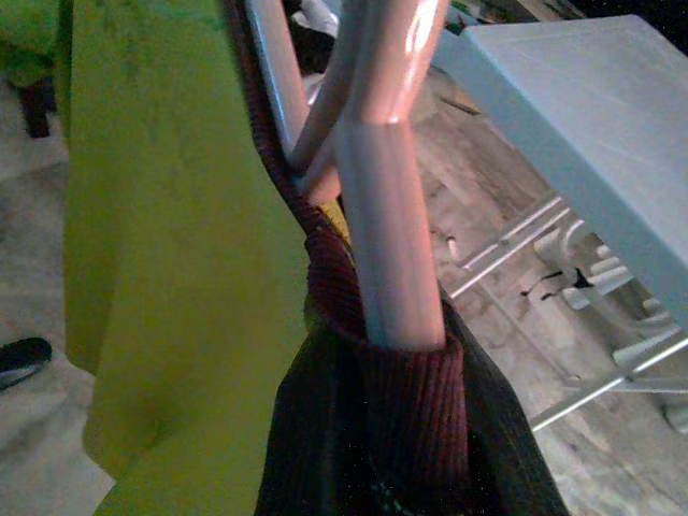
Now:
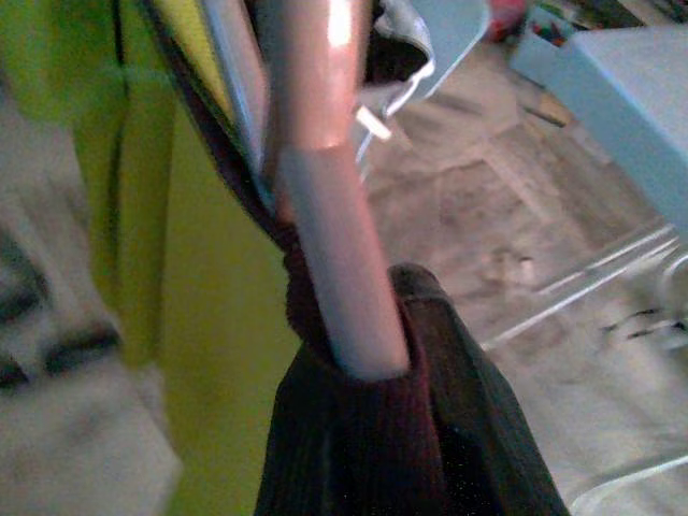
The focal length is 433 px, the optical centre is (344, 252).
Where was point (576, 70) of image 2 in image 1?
[469, 62]
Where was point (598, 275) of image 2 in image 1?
[510, 246]
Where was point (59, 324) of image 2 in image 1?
out of view
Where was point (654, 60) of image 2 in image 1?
[532, 53]
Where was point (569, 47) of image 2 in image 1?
[461, 42]
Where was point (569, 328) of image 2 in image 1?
[492, 297]
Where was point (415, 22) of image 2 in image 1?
[329, 19]
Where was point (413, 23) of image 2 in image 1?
[327, 20]
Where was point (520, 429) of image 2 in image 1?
on the gripper
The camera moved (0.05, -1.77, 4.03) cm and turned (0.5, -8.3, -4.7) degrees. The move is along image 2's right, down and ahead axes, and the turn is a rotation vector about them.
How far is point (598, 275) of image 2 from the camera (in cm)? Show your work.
Same point in image 1: (510, 246)
Lens distortion: small
With the camera's turn undone = (510, 246) rotated by (-0.5, 8.3, 4.7) degrees = (586, 267)
Disparity in x = 586 − 598 = -12 px
Pixels from centre = 586 − 344 = 242 px
Depth = (focal length × move right − pixels from centre × move ahead) / disparity = (433 × 0.05 − 242 × 4.03) / (-12) = (21.65 − 975.26) / (-12) = -953.61 / (-12) = 79.5 cm
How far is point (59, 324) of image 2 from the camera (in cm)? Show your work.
Same point in image 1: out of view, so can't triangulate
Depth by eye ≈ 83.7 cm
